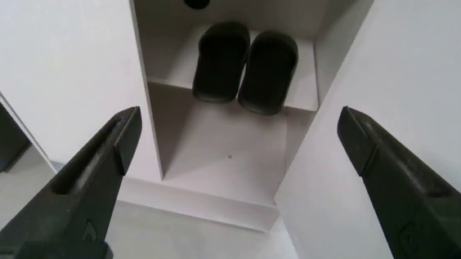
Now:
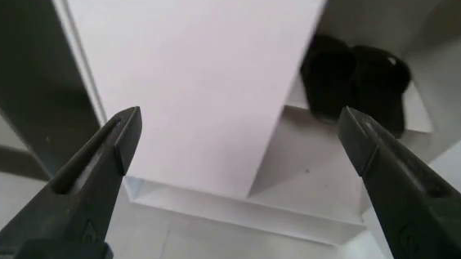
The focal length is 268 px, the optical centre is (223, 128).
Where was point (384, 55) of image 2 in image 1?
[281, 37]
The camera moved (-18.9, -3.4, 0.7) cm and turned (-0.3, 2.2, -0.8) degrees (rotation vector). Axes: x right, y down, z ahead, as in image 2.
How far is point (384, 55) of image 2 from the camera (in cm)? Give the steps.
Same point in image 1: (281, 37)
Lens distortion: small
With the camera's turn undone = (281, 37) rotated by (0.3, -2.2, 0.8) degrees = (272, 37)
Shift in x = 272 − 384 = -112 px
Pixels from centre = 272 − 223 = 49 px
Depth = (focal length × move right − pixels from centre × move ahead) ÷ shift = (268 × (-18.9) − 49 × 0.7) ÷ (-112) = (-5065.2 − 34.3) ÷ (-112) = -5099.5 ÷ (-112) = 45.5 cm
